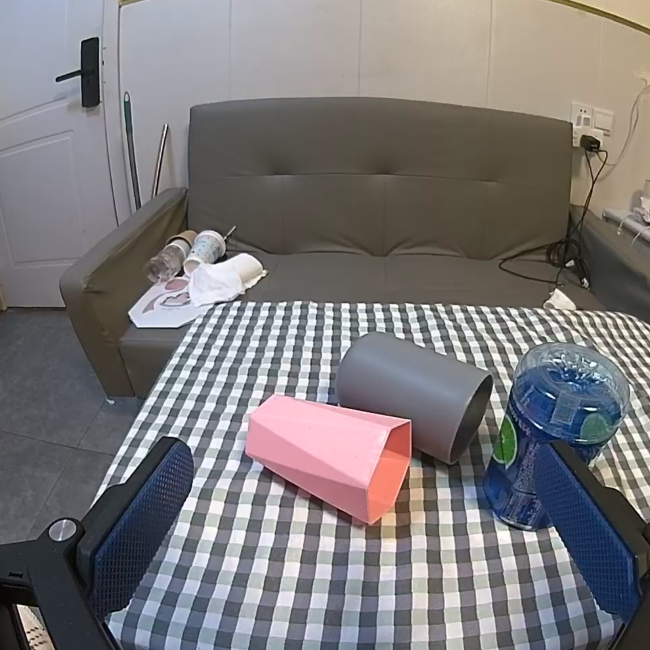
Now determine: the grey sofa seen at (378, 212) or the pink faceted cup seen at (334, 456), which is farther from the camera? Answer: grey sofa
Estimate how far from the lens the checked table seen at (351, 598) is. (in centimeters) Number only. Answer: 19.8
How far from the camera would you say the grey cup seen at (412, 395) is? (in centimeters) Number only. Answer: 27.4
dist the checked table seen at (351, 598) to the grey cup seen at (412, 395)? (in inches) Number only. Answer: 5.4
